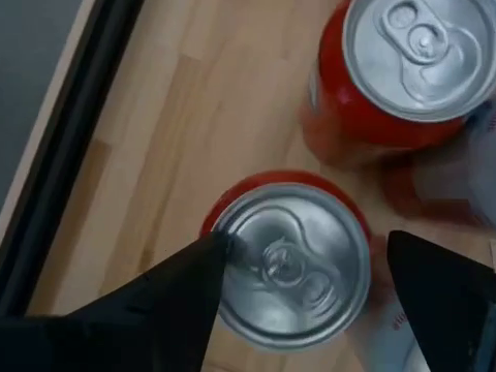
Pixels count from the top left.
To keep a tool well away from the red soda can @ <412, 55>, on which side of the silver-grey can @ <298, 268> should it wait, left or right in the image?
left

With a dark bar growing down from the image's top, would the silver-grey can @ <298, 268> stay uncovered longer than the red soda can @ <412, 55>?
yes

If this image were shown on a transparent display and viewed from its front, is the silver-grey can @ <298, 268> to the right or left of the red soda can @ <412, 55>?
left

